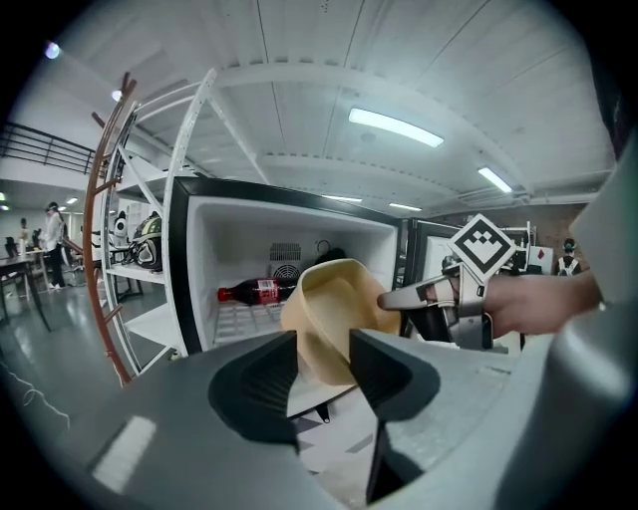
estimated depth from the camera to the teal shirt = Not in this picture.
